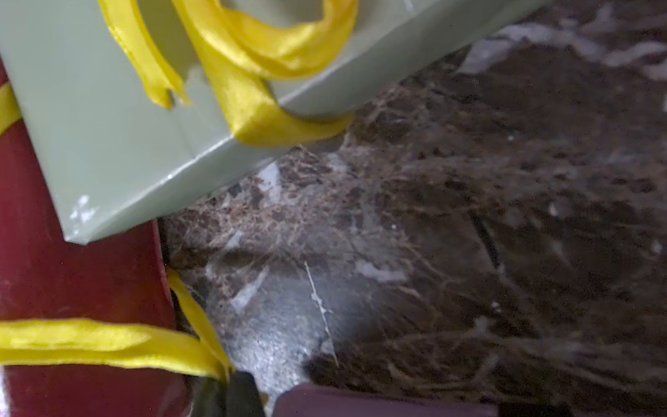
**How far off is point (263, 243) from whoever took this picture, in inches?**
6.2

**Estimate depth: point (341, 66). Give it in inches.**
3.0

**Measure the straight-line distance from point (601, 402) to point (341, 66). Give it in inches.**
4.5

**Depth estimate for point (312, 210), please. Give it in inches.**
5.9

**Estimate the real-world distance between point (374, 273) and point (471, 344). Give it in inches.**
1.3

**Q: distance between point (312, 210) and point (427, 113), in inches?**
1.8

**Along the viewing direction, how far away is point (427, 113), in inches?**
5.4

**What's the camera depth reading for point (471, 344), in inches?**
5.7

